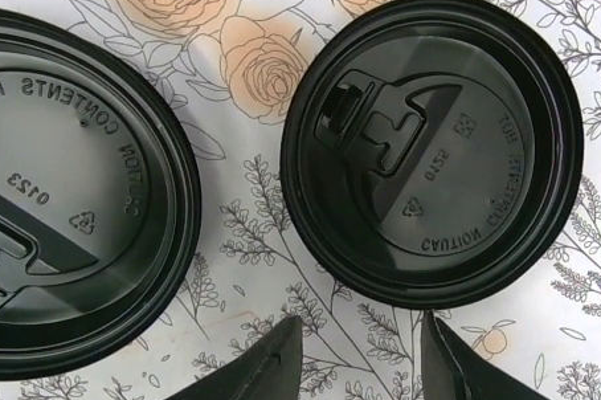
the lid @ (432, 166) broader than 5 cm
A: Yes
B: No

A

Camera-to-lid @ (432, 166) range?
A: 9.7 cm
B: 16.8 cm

B

